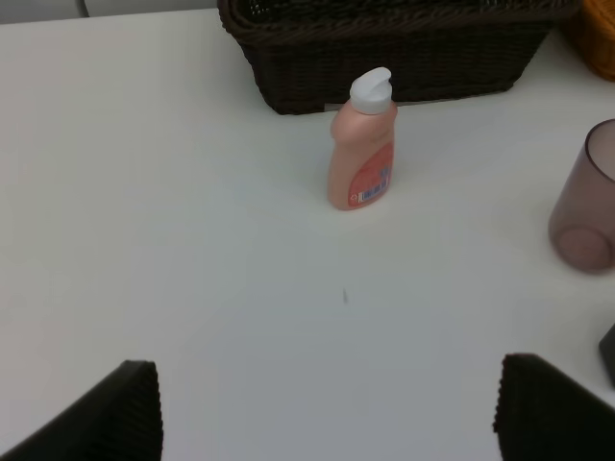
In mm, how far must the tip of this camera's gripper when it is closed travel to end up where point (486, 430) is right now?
291

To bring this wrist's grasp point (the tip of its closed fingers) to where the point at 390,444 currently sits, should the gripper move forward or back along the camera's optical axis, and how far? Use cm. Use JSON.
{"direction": "forward", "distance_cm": 24.6}

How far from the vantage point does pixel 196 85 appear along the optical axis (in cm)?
59.4

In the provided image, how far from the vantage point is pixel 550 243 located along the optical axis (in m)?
0.470

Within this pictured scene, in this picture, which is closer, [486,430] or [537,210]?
[486,430]

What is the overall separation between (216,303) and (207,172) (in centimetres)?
13.8

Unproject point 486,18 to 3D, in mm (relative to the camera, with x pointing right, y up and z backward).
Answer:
(137, 170, -465)

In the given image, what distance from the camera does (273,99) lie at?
0.529 metres

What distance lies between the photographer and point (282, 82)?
508mm

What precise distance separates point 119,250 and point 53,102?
0.677ft

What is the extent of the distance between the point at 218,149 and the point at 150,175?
66 millimetres

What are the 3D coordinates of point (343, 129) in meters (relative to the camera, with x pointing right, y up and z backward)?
(0.022, 0.074, -0.412)

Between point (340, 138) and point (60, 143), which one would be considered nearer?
point (340, 138)

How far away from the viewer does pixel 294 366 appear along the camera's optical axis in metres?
0.402

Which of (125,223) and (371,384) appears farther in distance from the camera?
(125,223)

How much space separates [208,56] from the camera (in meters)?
0.627

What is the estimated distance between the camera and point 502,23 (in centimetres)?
48.1

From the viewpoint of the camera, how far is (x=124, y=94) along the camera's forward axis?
583 millimetres

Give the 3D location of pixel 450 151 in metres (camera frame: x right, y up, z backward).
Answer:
(0.126, 0.076, -0.537)

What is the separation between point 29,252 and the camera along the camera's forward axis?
45.9 cm

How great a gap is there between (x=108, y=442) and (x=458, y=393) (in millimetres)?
331

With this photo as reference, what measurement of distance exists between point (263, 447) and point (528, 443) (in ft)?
0.937

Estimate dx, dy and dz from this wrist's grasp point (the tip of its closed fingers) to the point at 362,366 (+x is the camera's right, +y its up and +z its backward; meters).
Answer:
(0.031, -0.061, -0.279)

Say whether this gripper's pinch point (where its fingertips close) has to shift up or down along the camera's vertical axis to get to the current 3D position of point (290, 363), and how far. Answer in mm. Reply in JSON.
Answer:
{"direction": "down", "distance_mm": 59}

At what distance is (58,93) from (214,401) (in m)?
0.368
